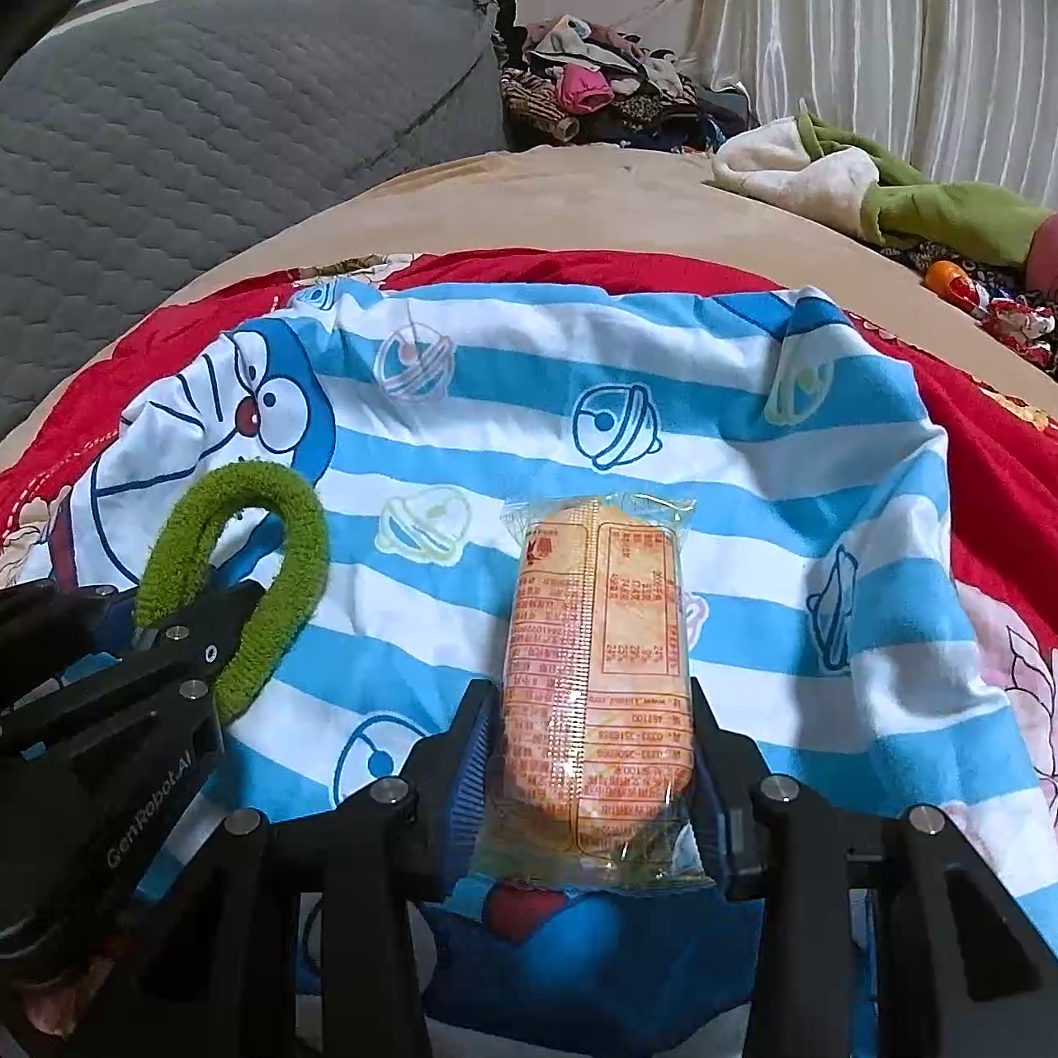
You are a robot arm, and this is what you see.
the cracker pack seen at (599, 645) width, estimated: 3.8cm
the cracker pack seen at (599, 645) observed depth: 10.1cm
